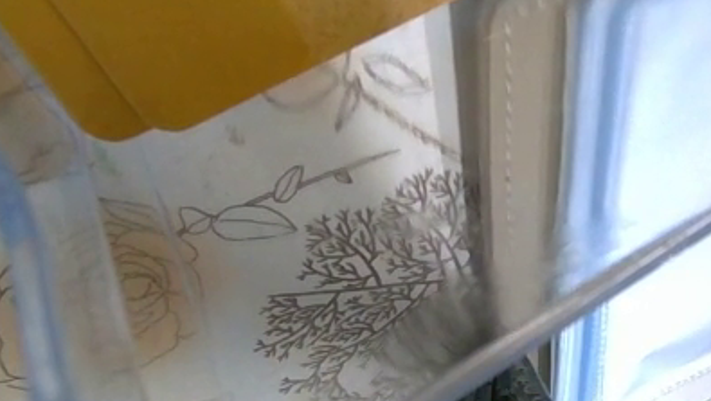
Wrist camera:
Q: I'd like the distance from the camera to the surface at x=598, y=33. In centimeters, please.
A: 11.2
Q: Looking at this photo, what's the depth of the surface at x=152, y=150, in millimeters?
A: 103
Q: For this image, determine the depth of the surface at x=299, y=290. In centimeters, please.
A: 12.3
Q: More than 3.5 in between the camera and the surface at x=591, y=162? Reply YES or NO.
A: YES
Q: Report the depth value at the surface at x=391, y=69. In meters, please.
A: 0.108
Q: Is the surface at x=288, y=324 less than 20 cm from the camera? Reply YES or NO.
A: YES
